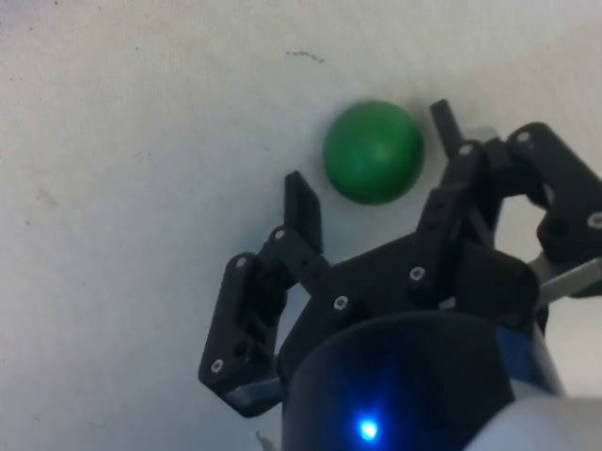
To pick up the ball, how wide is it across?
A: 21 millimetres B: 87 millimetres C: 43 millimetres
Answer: C
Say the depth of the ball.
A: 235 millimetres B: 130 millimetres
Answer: A
